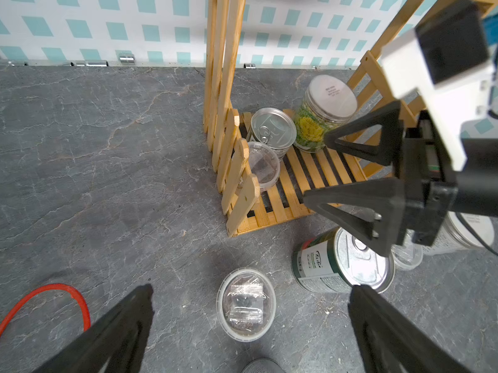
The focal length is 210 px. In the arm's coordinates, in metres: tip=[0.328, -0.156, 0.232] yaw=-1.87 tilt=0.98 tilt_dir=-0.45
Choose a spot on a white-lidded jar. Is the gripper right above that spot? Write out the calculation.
White-lidded jar: pixel (454, 238)
Where the gripper would land: (218, 300)
Gap right in the image ≈ 0.347 m
Gap up in the image ≈ 0.076 m
Image right, in the arm's axes = (cos(yaw), sin(yaw)) = (cos(-1.87), sin(-1.87)) = (-0.295, -0.956)
Image up, in the arm's axes = (-sin(yaw), cos(yaw)) = (0.956, -0.295)
Move = gap right · image right + gap up · image up = 0.347 · (-0.295, -0.956) + 0.076 · (0.956, -0.295) = (-0.030, -0.354) m
Goal = tip + move = (0.328, -0.156) + (-0.030, -0.354) = (0.298, -0.510) m
Distance to move = √((-0.030)² + (-0.354)²) = 0.355 m
Lined up (within 0.02 m)? 0.355 ≥ 0.02, so no
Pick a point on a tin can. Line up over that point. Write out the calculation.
Tin can: pixel (334, 263)
Where the gripper would land: (218, 300)
Gap right in the image ≈ 0.119 m
Gap up in the image ≈ 0.032 m
Image right, in the arm's axes = (cos(yaw), sin(yaw)) = (cos(-1.87), sin(-1.87)) = (-0.295, -0.956)
Image up, in the arm's axes = (-sin(yaw), cos(yaw)) = (0.956, -0.295)
Move = gap right · image right + gap up · image up = 0.119 · (-0.295, -0.956) + 0.032 · (0.956, -0.295) = (-0.005, -0.123) m
Goal = tip + move = (0.328, -0.156) + (-0.005, -0.123) = (0.323, -0.279) m
Distance to move = √((-0.005)² + (-0.123)²) = 0.123 m
Lined up already (within 0.02 m)? 0.123 ≥ 0.02, so no
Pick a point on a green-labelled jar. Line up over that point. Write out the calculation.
Green-labelled jar: pixel (327, 108)
Where the gripper would land: (218, 300)
Gap right in the image ≈ 0.143 m
Gap up in the image ≈ 0.241 m
Image right, in the arm's axes = (cos(yaw), sin(yaw)) = (cos(-1.87), sin(-1.87)) = (-0.295, -0.956)
Image up, in the arm's axes = (-sin(yaw), cos(yaw)) = (0.956, -0.295)
Move = gap right · image right + gap up · image up = 0.143 · (-0.295, -0.956) + 0.241 · (0.956, -0.295) = (0.188, -0.208) m
Goal = tip + move = (0.328, -0.156) + (0.188, -0.208) = (0.516, -0.364) m
Distance to move = √(0.188² + (-0.208)²) = 0.280 m
Lined up already (within 0.02 m)? 0.280 ≥ 0.02, so no
